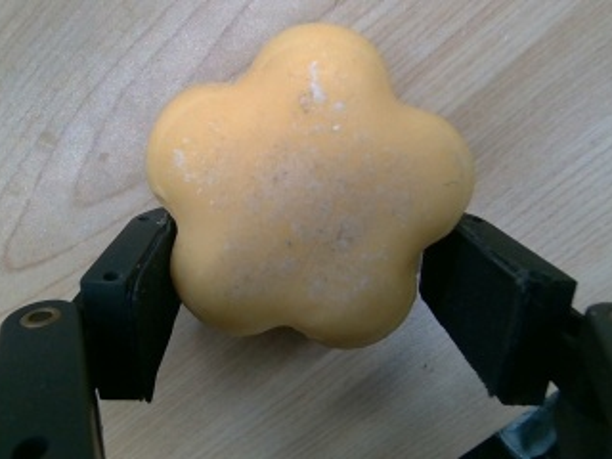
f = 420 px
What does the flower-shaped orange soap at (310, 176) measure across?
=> 53 millimeters.
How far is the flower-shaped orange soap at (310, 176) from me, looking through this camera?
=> 65 millimeters.
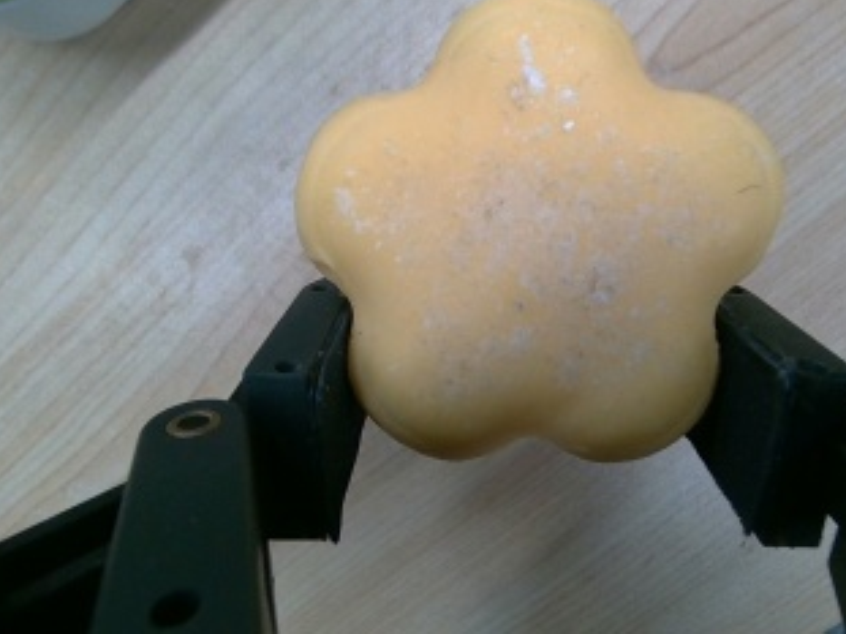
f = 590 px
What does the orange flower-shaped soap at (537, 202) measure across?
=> 61 millimeters.
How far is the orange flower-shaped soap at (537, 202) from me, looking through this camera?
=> 71 millimeters.
